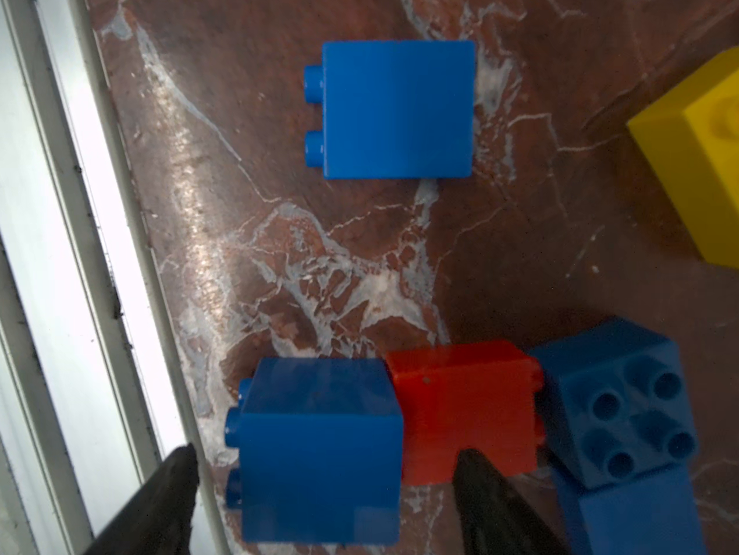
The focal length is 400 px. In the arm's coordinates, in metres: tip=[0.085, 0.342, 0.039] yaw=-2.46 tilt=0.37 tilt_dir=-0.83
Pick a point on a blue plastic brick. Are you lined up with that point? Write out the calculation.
Blue plastic brick: at (394, 91)
Spot straight below the gripper: (315, 465)
Gap right in the picture: about 0.020 m
Gap up in the picture: about 0.085 m
Picture right, in the arm's axes = (cos(yaw), sin(yaw)) = (cos(-2.46), sin(-2.46)) = (-0.777, -0.630)
Picture up, in the arm's axes = (-sin(yaw), cos(yaw)) = (0.630, -0.777)
Move = gap right * picture right + gap up * picture up = 0.020 * (-0.777, -0.630) + 0.085 * (0.630, -0.777) = (0.038, -0.079) m
Target = tip + move = (0.085, 0.342) + (0.038, -0.079) = (0.123, 0.263) m
Length of the move = sqrt(0.038^2 + (-0.079)^2) = 0.088 m
Lined up (within 0.02 m)? 0.088 >= 0.02, so no
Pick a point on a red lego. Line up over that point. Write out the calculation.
Red lego: at (464, 387)
Spot straight below the gripper: (315, 465)
Gap right in the picture: about 0.041 m
Gap up in the picture: about 0.011 m
Picture right, in the arm's axes = (cos(yaw), sin(yaw)) = (cos(-2.46), sin(-2.46)) = (-0.777, -0.630)
Picture up, in the arm's axes = (-sin(yaw), cos(yaw)) = (0.630, -0.777)
Move = gap right * picture right + gap up * picture up = 0.041 * (-0.777, -0.630) + 0.011 * (0.630, -0.777) = (-0.025, -0.034) m
Target = tip + move = (0.085, 0.342) + (-0.025, -0.034) = (0.060, 0.308) m
Length of the move = sqrt((-0.025)^2 + (-0.034)^2) = 0.042 m
Lined up already (within 0.02 m)? 0.042 >= 0.02, so no
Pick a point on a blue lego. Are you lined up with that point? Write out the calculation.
Blue lego: at (611, 402)
Spot straight below the gripper: (315, 465)
Gap right in the picture: about 0.077 m
Gap up in the picture: about 0.009 m
Picture right, in the arm's axes = (cos(yaw), sin(yaw)) = (cos(-2.46), sin(-2.46)) = (-0.777, -0.630)
Picture up, in the arm's axes = (-sin(yaw), cos(yaw)) = (0.630, -0.777)
Move = gap right * picture right + gap up * picture up = 0.077 * (-0.777, -0.630) + 0.009 * (0.630, -0.777) = (-0.054, -0.056) m
Target = tip + move = (0.085, 0.342) + (-0.054, -0.056) = (0.031, 0.286) m
Length of the move = sqrt((-0.054)^2 + (-0.056)^2) = 0.078 m
Lined up (within 0.02 m)? 0.078 >= 0.02, so no
